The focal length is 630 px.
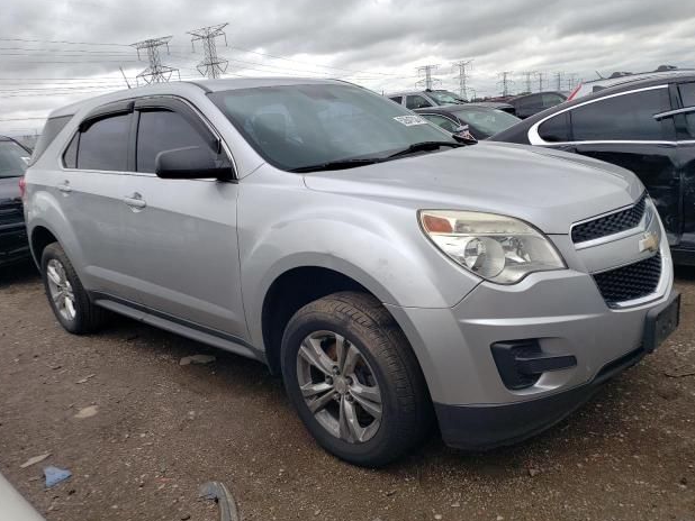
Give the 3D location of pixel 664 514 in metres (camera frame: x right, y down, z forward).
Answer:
(1.13, 0.91, 2.24)

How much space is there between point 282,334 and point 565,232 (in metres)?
1.41

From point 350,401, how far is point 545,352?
0.86 meters

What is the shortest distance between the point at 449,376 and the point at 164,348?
2.76 m

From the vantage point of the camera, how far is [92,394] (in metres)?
3.78

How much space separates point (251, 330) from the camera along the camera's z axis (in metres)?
3.05

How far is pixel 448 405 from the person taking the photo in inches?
91.1

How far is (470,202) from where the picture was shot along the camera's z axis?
2.37 metres

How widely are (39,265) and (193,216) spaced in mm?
2611

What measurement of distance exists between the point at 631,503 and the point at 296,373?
1433 mm

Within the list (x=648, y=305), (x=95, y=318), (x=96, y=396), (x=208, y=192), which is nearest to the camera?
(x=648, y=305)

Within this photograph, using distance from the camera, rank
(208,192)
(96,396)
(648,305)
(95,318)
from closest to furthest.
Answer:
(648,305), (208,192), (96,396), (95,318)

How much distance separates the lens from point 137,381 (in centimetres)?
391

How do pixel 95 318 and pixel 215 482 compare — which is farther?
pixel 95 318

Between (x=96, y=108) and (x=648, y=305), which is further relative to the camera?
(x=96, y=108)

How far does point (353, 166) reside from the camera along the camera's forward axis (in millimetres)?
2930

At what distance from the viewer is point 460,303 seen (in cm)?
221

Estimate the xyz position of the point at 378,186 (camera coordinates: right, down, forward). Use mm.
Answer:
(128, -305, 2588)

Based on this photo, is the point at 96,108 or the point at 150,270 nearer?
the point at 150,270

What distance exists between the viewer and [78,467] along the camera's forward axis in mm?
2976

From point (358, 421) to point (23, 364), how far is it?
293 centimetres

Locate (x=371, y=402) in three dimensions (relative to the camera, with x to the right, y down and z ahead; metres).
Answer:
(0.10, 0.58, 2.54)

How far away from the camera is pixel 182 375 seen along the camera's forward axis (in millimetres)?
3942
